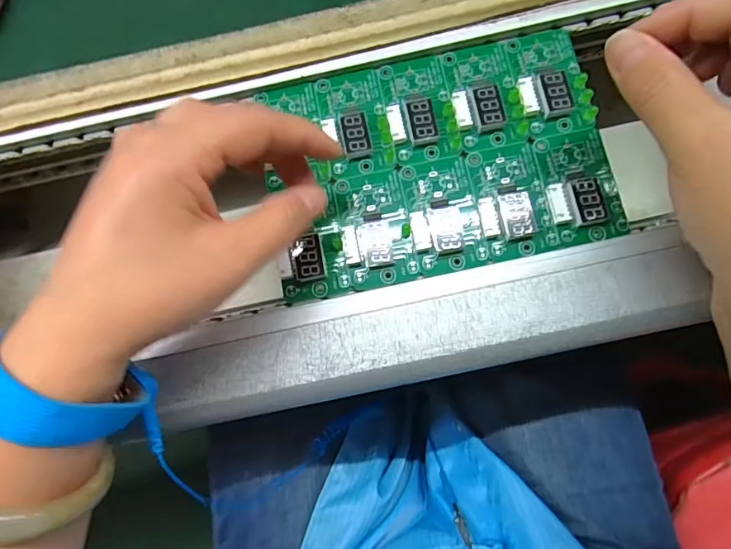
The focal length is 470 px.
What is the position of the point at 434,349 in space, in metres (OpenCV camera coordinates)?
(0.033, 0.036, 0.228)

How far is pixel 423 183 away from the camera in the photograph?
25.7 centimetres

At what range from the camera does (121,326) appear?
0.167 m

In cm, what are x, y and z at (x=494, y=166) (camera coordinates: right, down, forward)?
(7.0, -5.8, 25.7)

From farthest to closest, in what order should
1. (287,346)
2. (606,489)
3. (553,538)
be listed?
(606,489), (553,538), (287,346)

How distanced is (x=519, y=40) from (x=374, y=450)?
1.077ft

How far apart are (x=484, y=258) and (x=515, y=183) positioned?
0.147ft

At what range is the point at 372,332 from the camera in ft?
0.760

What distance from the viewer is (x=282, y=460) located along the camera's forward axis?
380 mm

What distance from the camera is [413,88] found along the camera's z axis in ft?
0.883

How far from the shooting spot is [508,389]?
389 millimetres

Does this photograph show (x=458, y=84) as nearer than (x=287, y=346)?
No

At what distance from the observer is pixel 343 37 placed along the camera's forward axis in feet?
0.868

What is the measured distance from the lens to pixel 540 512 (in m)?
0.330

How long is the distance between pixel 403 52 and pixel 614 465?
1.095 ft

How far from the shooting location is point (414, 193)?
256mm

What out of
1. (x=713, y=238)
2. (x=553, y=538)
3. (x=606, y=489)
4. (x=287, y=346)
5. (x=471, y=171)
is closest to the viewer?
(x=713, y=238)

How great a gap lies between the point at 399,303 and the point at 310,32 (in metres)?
0.159

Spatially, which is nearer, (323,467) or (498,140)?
(498,140)

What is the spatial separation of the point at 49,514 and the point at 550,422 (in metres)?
0.330

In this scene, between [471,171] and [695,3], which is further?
[471,171]

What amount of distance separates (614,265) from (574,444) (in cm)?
19.8

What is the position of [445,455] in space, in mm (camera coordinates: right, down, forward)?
(69, 155, 407)
